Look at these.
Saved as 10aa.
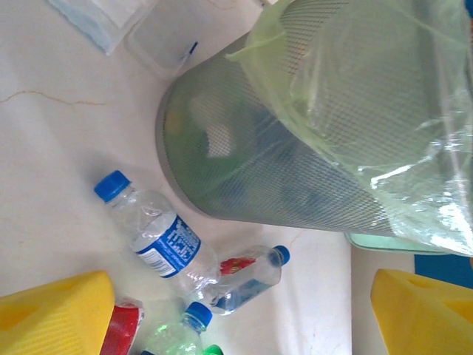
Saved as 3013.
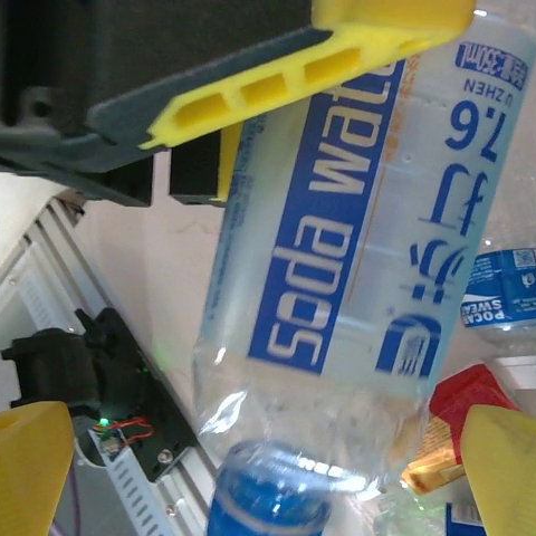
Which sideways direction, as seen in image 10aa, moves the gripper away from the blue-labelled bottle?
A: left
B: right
B: right
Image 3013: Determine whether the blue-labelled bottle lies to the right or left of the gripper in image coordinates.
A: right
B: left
A: right
